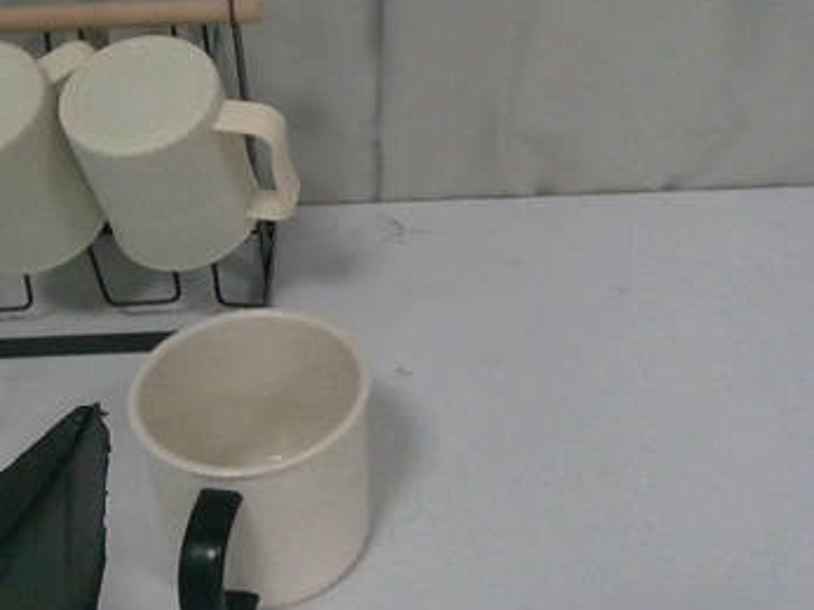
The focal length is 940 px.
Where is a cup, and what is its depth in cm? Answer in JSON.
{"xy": [247, 407], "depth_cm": 43.7}
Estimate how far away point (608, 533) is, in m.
0.41
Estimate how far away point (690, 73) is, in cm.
58.9
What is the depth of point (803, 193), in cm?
65.1
